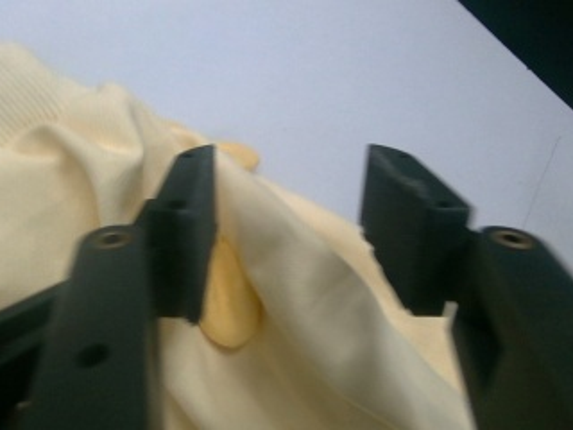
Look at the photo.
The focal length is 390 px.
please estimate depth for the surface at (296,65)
22.3 cm.
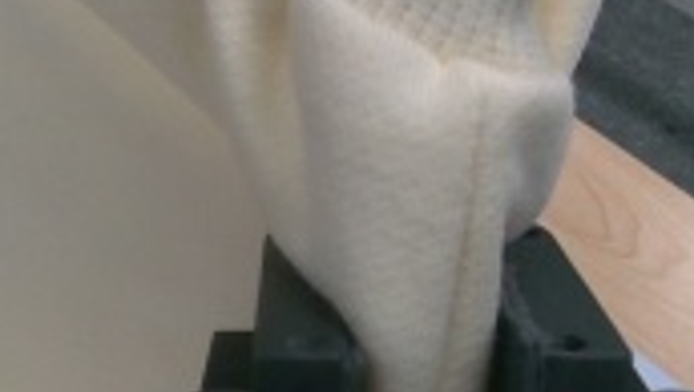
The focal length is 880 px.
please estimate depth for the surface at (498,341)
8.0 cm.
